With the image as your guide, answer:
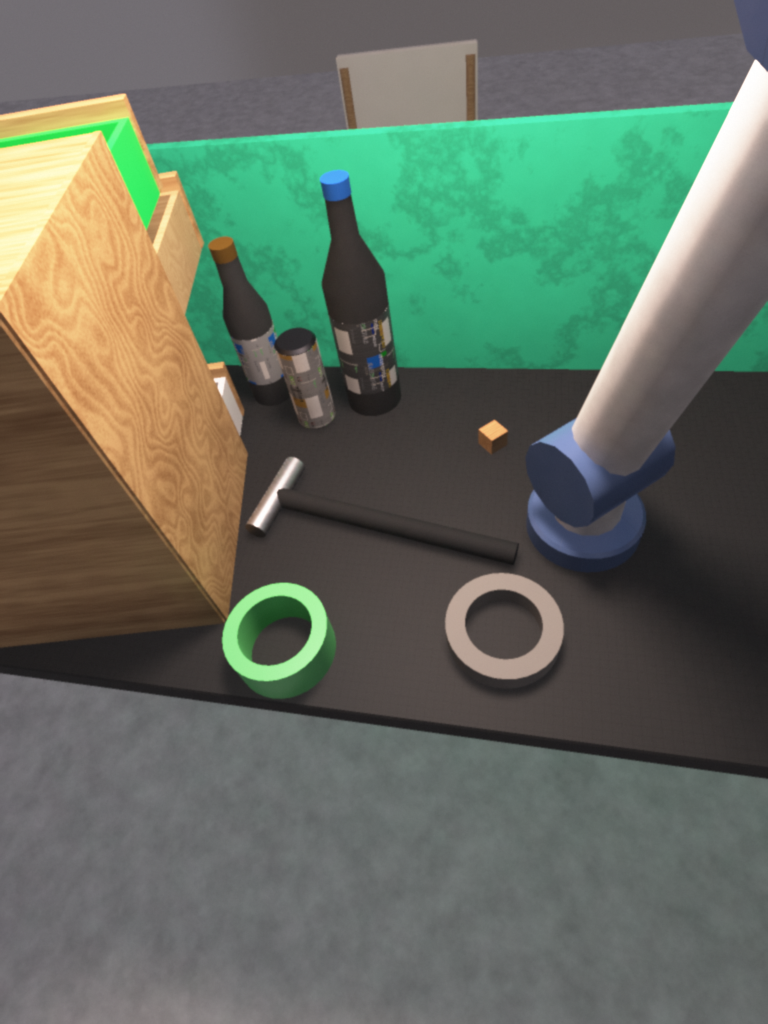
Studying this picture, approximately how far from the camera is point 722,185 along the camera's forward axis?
0.31 metres

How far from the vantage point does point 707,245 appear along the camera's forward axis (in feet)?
1.09

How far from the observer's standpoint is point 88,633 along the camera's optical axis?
0.66m

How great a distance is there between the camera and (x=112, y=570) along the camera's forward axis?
0.56 m

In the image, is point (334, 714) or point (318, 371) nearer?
point (334, 714)

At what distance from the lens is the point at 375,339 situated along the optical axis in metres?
0.73

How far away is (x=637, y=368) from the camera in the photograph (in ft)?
1.40

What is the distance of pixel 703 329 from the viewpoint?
1.221 ft

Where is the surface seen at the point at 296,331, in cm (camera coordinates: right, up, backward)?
(-10.9, 22.5, -73.9)

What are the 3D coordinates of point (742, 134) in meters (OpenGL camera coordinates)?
(0.175, 0.184, -0.289)

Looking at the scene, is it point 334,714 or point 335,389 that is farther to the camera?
point 335,389

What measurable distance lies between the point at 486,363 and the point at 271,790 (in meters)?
1.05

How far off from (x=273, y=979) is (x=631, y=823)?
2.541ft

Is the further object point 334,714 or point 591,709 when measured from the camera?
point 334,714

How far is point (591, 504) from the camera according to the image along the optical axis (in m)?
0.54

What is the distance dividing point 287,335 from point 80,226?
311 millimetres

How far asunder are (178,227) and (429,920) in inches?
50.29
